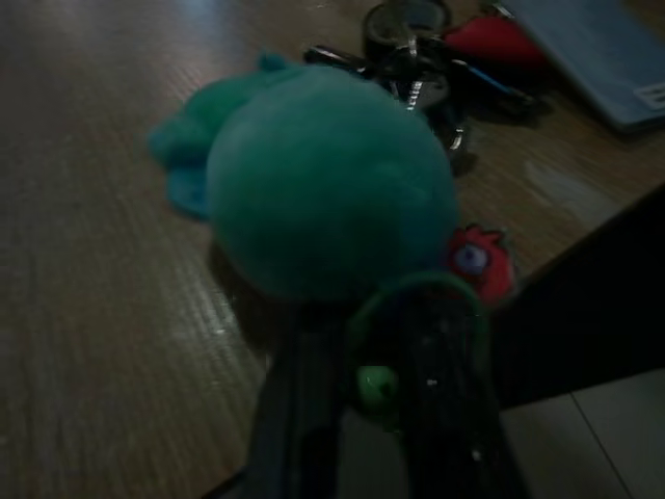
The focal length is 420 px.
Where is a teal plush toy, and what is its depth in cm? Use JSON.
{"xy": [319, 182], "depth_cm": 8.5}
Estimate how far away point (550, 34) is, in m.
0.18
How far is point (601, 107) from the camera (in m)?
0.17
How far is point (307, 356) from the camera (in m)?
0.08
